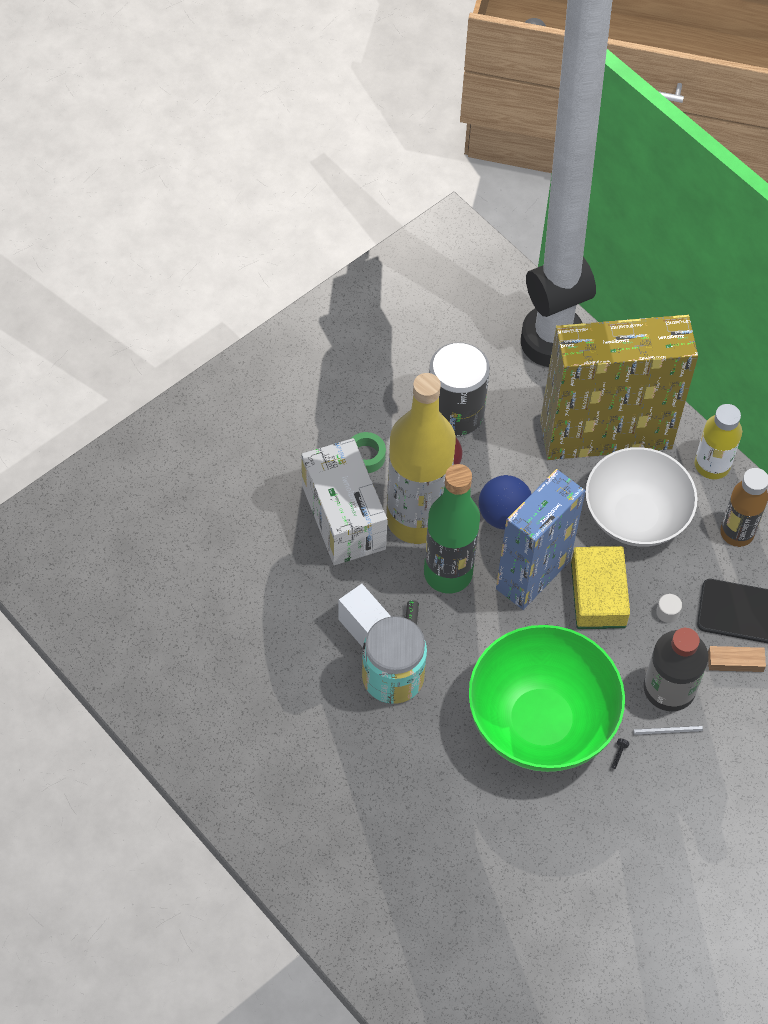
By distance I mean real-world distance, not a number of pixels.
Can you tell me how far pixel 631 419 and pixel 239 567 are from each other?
513 millimetres

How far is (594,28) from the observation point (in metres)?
2.18

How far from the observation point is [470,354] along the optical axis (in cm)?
254.2

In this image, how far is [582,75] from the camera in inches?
88.12

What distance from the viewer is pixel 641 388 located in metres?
2.47

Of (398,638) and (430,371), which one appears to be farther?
(430,371)

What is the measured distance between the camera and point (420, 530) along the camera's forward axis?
2506mm

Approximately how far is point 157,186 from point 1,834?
127.8 centimetres

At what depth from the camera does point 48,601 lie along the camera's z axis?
2485mm

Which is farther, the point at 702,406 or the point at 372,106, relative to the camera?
the point at 372,106

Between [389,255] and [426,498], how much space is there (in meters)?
0.45

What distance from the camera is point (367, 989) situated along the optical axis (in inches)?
89.00

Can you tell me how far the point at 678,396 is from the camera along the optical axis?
2.50 m

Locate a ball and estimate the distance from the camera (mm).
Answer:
(502, 499), 2496 mm

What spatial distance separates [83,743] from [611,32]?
4.826 feet

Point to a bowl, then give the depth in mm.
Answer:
(546, 698), 2433 mm

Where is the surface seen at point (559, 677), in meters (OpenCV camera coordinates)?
(0.207, 0.196, 2.441)

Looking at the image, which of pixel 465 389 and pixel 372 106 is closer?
pixel 465 389

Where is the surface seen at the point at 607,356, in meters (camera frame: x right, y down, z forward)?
(0.262, -0.182, 2.422)
